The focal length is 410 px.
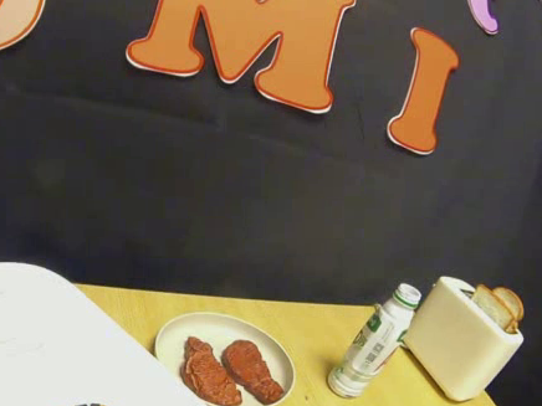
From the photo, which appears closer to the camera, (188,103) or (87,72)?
(87,72)

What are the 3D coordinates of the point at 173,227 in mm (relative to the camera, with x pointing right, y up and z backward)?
(-167, -48, -664)

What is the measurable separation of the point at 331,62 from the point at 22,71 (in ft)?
1.65

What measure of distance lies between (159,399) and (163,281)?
1.751ft

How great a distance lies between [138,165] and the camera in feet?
1.97

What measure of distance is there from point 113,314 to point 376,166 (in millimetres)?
572

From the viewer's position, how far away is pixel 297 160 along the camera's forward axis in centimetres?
70.4

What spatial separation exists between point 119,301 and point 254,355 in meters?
0.23

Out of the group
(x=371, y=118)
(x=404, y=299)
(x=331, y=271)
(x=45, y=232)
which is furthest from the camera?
(x=331, y=271)

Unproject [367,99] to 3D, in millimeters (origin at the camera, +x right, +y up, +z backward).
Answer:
(196, 212, -716)

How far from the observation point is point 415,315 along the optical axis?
0.74 meters

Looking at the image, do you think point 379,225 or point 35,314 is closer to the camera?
point 35,314

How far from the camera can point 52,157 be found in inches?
21.35

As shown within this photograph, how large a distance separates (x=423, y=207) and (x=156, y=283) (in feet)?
2.03

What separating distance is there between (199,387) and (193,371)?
0.092 ft

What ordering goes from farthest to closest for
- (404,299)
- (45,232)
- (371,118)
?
(371,118) > (45,232) > (404,299)

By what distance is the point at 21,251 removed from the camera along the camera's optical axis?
0.58 m

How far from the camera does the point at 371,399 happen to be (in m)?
0.53

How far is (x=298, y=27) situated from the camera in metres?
0.61

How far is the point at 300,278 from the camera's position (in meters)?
0.81

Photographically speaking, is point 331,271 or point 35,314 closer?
point 35,314

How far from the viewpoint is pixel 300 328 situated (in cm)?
66.5

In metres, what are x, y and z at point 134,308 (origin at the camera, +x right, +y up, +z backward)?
(-0.201, -0.183, -0.557)
